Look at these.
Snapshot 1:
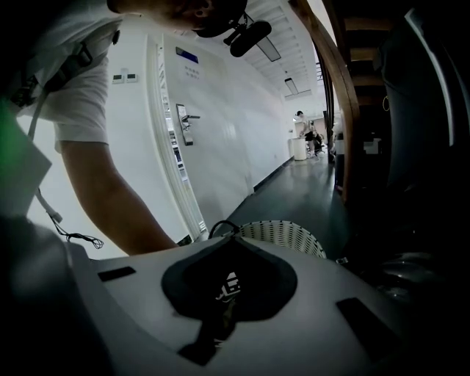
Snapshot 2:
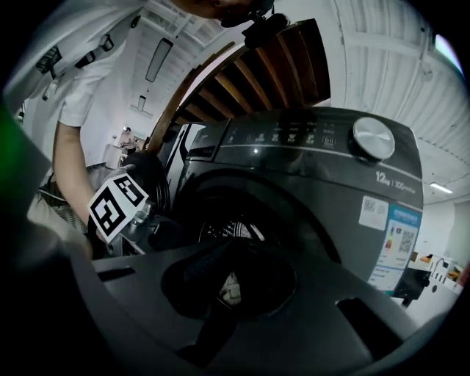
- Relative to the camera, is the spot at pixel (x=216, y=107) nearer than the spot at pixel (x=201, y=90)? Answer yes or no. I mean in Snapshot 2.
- no
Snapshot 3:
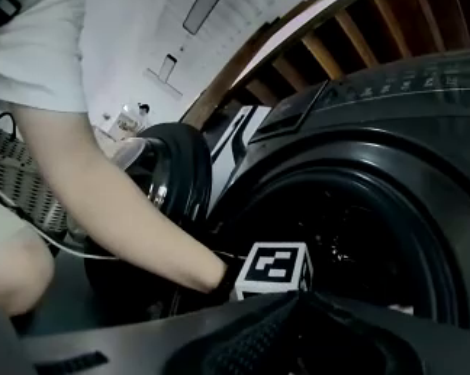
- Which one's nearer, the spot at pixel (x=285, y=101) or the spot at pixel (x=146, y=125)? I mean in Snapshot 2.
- the spot at pixel (x=285, y=101)
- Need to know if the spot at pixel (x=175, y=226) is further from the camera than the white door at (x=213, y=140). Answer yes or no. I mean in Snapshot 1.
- no
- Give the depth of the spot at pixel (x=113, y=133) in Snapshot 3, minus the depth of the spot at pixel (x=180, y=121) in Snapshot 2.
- 2.76 m
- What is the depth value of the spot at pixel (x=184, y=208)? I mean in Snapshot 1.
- 0.85 m
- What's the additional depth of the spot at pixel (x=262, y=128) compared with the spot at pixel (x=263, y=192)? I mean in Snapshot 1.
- 0.26 m
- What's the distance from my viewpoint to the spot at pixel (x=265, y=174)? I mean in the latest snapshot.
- 0.35 m
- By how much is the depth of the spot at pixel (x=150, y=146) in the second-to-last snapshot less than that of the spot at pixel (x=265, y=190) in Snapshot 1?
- 0.45 m
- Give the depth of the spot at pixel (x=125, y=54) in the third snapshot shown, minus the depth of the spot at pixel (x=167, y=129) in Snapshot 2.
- 1.65 m
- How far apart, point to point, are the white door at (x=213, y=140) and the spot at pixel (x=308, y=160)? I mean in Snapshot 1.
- 3.19 m
